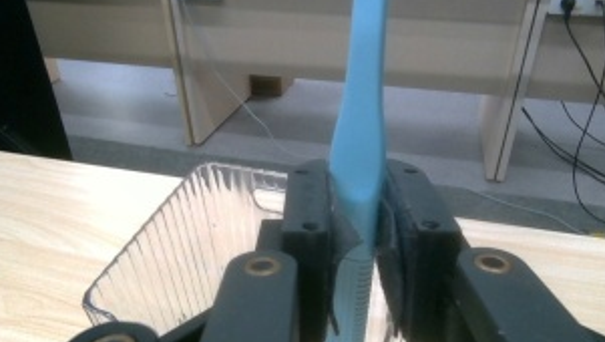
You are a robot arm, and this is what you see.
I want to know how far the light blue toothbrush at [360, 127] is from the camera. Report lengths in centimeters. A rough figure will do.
around 9 cm
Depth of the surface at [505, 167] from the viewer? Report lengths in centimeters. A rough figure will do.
around 154 cm
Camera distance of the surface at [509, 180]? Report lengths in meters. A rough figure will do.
around 1.58 m
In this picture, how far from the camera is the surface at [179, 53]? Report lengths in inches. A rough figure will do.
around 63 in
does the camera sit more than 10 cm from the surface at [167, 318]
yes
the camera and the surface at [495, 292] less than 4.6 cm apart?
no
